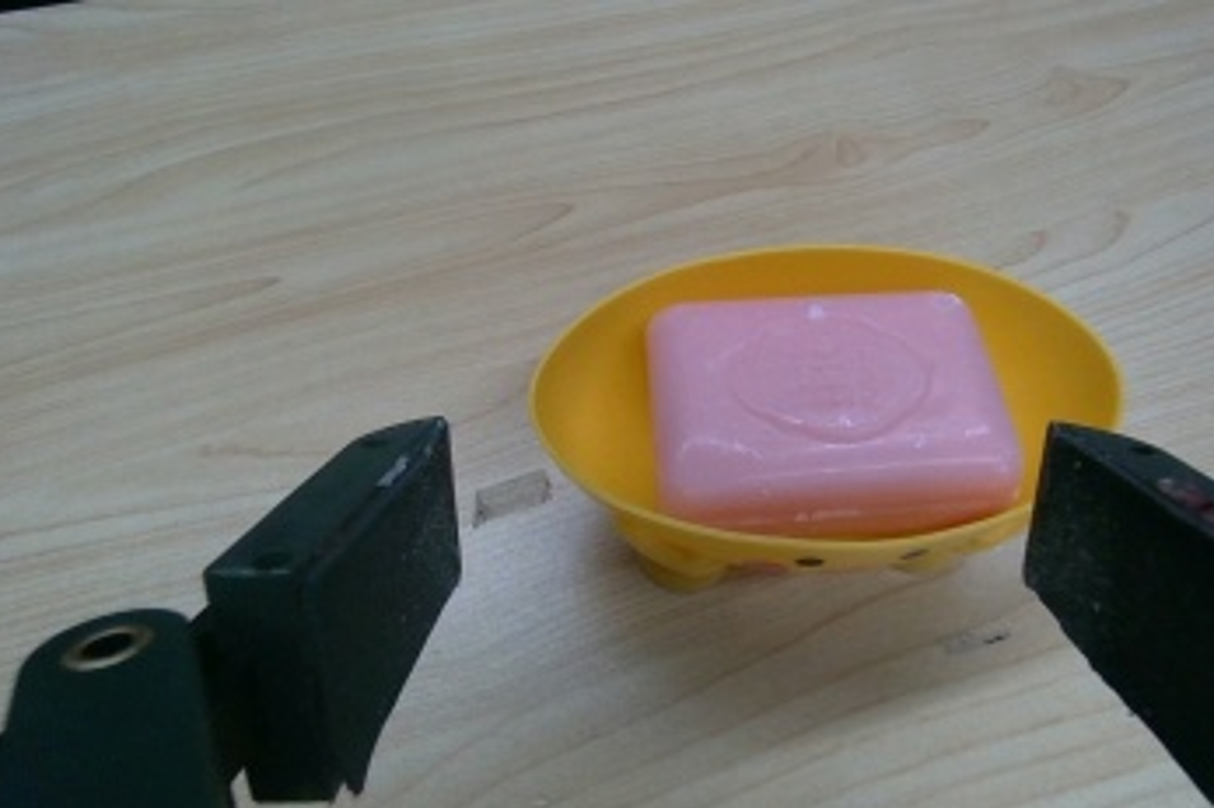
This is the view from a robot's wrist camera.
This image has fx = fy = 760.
Can u tell how long the yellow oval dish is
Use a full sentence.
Along its longest axis, the yellow oval dish measures 12.5 cm.
What distance separates the yellow oval dish from the camera? Use a full sentence.
From the viewpoint of this photo, the yellow oval dish is 17.4 cm away.
